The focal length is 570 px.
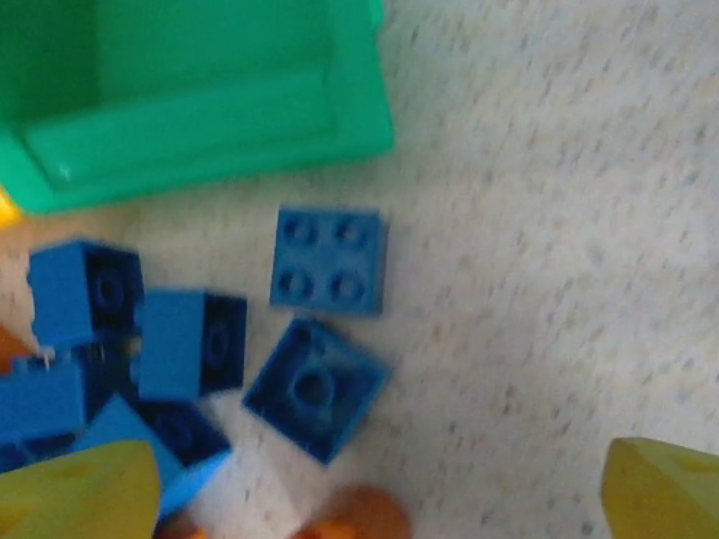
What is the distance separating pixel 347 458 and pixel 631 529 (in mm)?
112

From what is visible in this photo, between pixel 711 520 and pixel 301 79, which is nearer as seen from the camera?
pixel 711 520

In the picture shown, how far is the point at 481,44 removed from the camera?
0.188m

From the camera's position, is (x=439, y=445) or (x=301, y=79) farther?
(x=439, y=445)

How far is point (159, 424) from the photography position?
0.172 meters

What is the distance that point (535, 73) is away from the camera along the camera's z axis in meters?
0.183

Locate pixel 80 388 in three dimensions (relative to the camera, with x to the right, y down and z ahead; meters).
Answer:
(-0.083, 0.035, 0.170)

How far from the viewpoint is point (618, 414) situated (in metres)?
0.167

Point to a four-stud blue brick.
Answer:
(328, 260)

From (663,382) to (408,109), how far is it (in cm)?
11.6

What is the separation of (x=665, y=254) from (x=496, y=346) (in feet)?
0.190

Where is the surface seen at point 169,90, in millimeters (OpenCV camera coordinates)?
(-69, -65, 206)

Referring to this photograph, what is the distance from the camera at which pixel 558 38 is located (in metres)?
0.182

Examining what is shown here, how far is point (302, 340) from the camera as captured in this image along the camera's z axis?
17.4 centimetres

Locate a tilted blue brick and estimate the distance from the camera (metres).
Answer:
(317,390), 0.169 metres

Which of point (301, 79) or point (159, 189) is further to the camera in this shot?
point (159, 189)

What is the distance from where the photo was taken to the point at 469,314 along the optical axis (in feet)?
0.588

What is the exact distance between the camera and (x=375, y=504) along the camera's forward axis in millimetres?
167

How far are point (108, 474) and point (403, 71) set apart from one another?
0.515 feet
